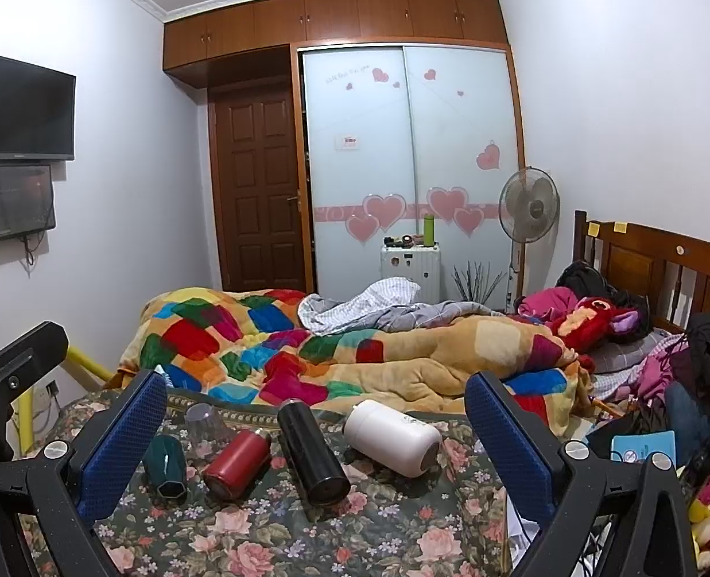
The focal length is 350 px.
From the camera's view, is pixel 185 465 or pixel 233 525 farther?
pixel 185 465

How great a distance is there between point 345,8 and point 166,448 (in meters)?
2.675

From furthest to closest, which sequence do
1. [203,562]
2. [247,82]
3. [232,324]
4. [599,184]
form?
[247,82] > [599,184] > [232,324] > [203,562]

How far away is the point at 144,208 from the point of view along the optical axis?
6.661 feet

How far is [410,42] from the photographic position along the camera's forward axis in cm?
200.4

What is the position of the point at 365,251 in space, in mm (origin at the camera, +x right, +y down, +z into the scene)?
(72, -252, 2445)

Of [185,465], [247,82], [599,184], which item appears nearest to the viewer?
[185,465]

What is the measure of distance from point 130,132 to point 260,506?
2263 mm

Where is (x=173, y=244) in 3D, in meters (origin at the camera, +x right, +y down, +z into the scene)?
(-1.376, -0.328, 2.435)

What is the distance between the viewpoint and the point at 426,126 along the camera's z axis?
219.6cm

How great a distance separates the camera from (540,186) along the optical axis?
176.8 centimetres

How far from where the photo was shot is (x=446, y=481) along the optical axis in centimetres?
46.7

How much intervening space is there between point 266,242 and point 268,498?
281.5 cm

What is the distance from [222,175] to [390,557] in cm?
315.2

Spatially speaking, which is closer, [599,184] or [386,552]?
[386,552]

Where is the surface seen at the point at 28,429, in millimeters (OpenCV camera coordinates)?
(-1252, 584, 861)

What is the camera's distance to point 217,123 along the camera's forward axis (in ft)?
9.139

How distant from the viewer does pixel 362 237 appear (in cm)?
242.4

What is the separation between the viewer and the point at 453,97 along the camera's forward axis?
212.9 cm

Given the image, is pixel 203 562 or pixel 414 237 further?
pixel 414 237

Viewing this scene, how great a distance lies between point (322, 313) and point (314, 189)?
1.297 m

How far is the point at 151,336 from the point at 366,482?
33.24 inches

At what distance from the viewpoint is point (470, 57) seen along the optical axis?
6.670 feet
